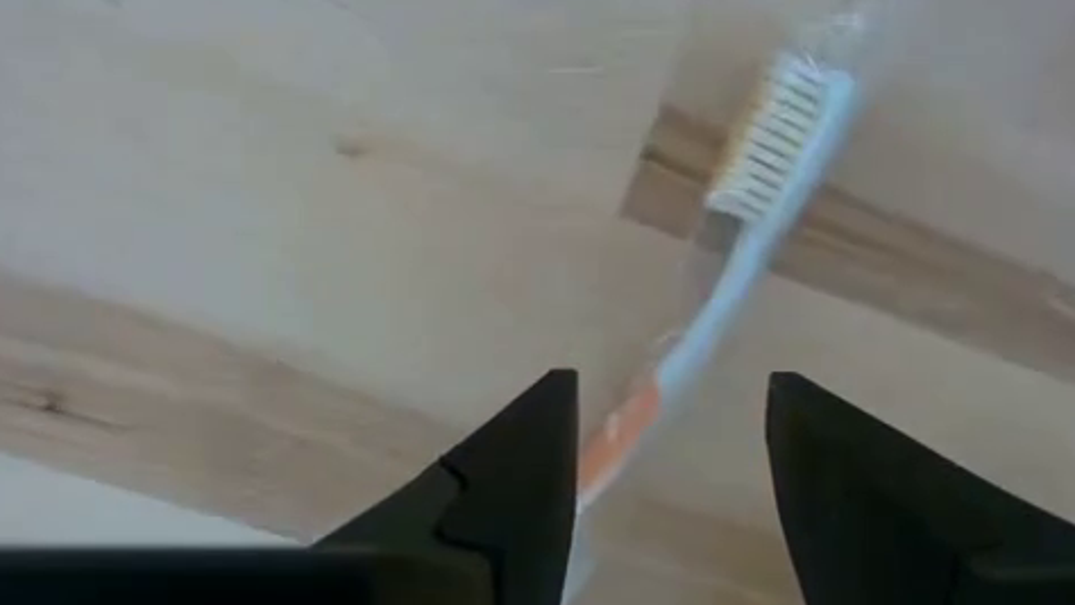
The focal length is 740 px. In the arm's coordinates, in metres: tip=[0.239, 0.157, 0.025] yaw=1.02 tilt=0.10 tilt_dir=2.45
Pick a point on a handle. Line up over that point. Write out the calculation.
Handle: at (622, 431)
Spot straight below the gripper: (654, 316)
Gap right in the picture ~ -0.007 m
Gap up in the picture ~ -0.023 m
Picture right, in the arm's axes = (cos(yaw), sin(yaw)) = (cos(1.02), sin(1.02)) = (0.523, 0.852)
Picture up, in the arm's axes = (-sin(yaw), cos(yaw)) = (-0.852, 0.523)
Move = gap right * picture right + gap up * picture up = -0.007 * (0.523, 0.852) + (-0.023) * (-0.852, 0.523) = (0.016, -0.018) m
Target = tip + move = (0.239, 0.157) + (0.016, -0.018) = (0.255, 0.139) m
Length of the move = sqrt(0.016**2 + (-0.018)**2) = 0.024 m
Lined up to begin with (within 0.02 m)? 0.024 >= 0.02, so no
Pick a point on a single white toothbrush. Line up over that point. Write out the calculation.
Single white toothbrush: at (747, 270)
Spot straight below the gripper: (654, 316)
Gap right in the picture ~ 0.017 m
Gap up in the picture ~ 0.010 m
Picture right, in the arm's axes = (cos(yaw), sin(yaw)) = (cos(1.02), sin(1.02)) = (0.523, 0.852)
Picture up, in the arm's axes = (-sin(yaw), cos(yaw)) = (-0.852, 0.523)
Move = gap right * picture right + gap up * picture up = 0.017 * (0.523, 0.852) + 0.010 * (-0.852, 0.523) = (0.000, 0.020) m
Target = tip + move = (0.239, 0.157) + (0.000, 0.020) = (0.239, 0.177) m
Length of the move = sqrt(0.000**2 + 0.020**2) = 0.02000 m
Lined up to begin with (within 0.02 m)? 0.02000 >= 0.02, so no
